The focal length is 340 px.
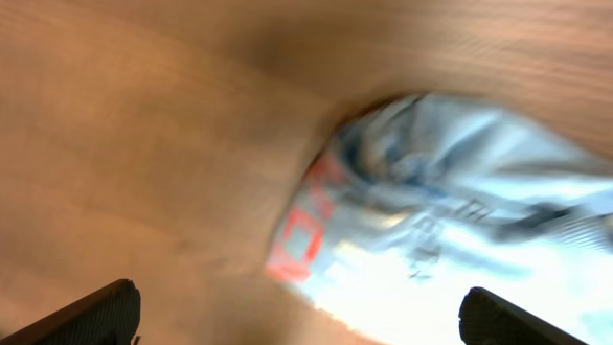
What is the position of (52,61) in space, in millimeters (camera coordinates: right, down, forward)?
(-187, -82, 248)

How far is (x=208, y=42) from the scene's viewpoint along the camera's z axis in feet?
0.718

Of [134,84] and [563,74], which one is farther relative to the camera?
[134,84]

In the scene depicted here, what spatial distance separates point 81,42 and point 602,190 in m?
0.338

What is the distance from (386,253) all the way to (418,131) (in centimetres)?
7.4

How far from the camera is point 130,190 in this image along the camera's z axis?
28.3cm

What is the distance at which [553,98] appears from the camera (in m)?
0.193

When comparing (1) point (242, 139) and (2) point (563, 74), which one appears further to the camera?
(1) point (242, 139)

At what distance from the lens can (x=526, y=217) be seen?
18.5 cm

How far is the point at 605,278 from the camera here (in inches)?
7.18

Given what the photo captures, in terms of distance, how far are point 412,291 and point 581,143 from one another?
0.132m

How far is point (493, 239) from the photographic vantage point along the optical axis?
0.188m

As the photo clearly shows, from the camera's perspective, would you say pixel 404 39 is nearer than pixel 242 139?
Yes

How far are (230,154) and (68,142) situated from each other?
0.469 ft

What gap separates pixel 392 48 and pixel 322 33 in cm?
4.2

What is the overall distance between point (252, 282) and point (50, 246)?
0.705 ft

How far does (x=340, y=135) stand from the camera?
8.46 inches

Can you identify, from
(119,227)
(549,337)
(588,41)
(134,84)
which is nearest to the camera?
(549,337)

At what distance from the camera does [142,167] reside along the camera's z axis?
0.270 metres

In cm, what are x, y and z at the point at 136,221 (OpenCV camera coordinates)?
(-15.0, 4.3, 29.6)

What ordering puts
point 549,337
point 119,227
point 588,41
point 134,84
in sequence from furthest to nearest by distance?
point 119,227, point 134,84, point 588,41, point 549,337

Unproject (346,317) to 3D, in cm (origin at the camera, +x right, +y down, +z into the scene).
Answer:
(2.9, 10.6, 24.5)

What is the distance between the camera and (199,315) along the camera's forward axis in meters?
0.332
